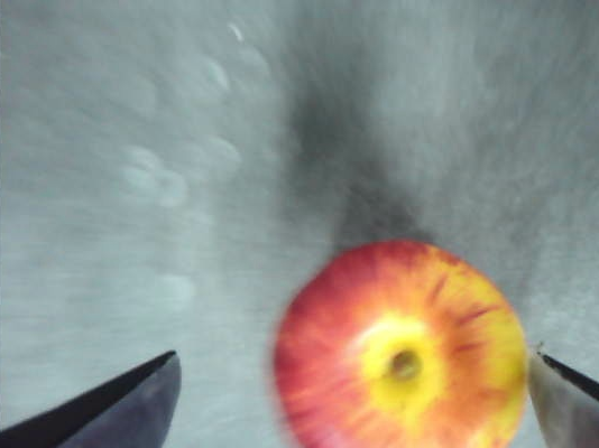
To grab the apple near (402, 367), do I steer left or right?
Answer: right
